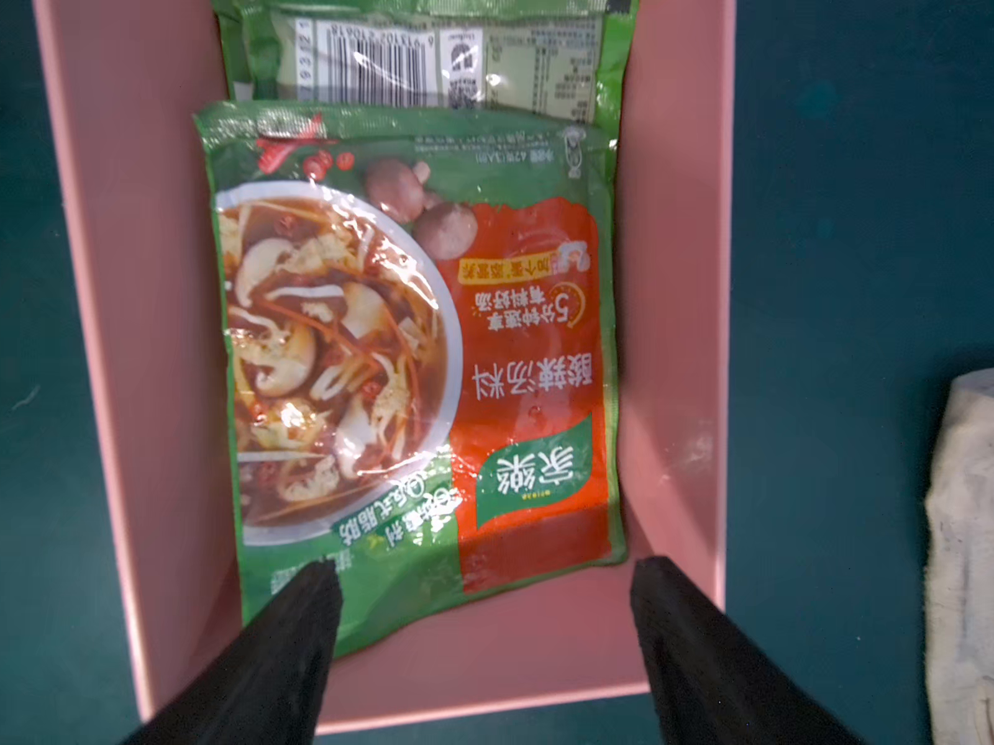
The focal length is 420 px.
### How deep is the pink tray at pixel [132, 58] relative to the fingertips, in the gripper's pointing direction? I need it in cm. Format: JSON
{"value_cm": 7.1}

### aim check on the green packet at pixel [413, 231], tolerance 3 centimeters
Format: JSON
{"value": false}

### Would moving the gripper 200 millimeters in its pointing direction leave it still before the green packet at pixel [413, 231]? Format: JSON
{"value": false}

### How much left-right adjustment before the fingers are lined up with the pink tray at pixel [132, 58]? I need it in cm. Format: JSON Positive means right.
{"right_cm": -9.8}

